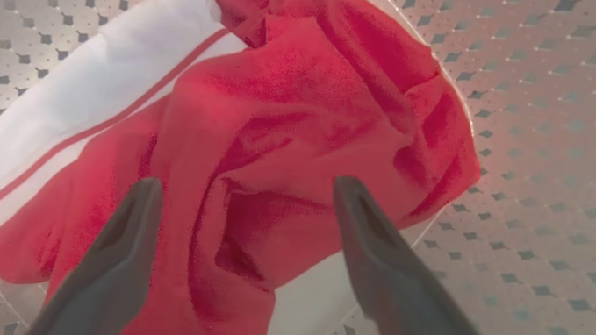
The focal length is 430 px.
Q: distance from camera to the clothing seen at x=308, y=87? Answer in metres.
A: 0.160 metres or so.
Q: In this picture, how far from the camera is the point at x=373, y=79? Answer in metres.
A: Maybe 0.175 metres.
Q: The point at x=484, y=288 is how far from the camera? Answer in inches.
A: Estimated at 6.7 inches.
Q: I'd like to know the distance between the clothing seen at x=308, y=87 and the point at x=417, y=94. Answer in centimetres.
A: About 5.2 centimetres, straight-line.
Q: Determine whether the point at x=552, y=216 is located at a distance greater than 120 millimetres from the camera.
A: yes
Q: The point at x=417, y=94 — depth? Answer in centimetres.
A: It's about 18.5 centimetres away.
